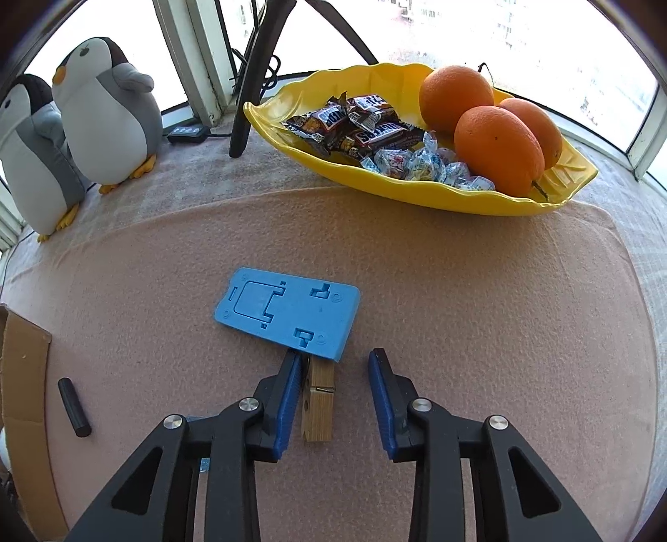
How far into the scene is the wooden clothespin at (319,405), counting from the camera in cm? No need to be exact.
11 centimetres
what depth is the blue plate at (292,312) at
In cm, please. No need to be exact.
12 centimetres
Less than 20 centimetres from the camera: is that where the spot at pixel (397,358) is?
yes
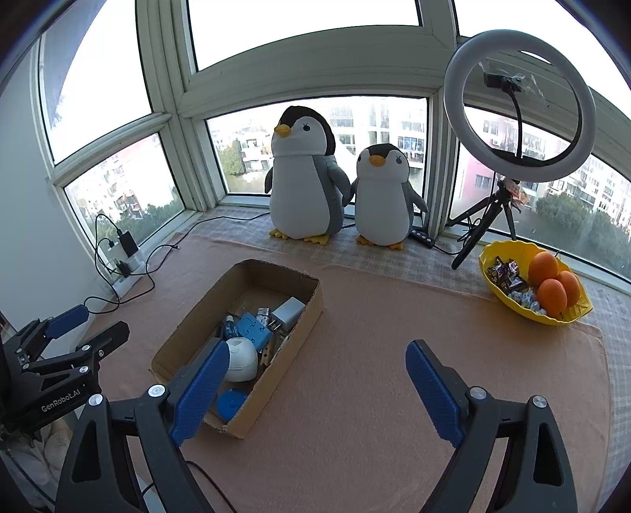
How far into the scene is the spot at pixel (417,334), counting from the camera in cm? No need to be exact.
35 centimetres
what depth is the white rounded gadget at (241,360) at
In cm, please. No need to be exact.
29 centimetres
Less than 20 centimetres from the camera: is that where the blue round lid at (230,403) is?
no
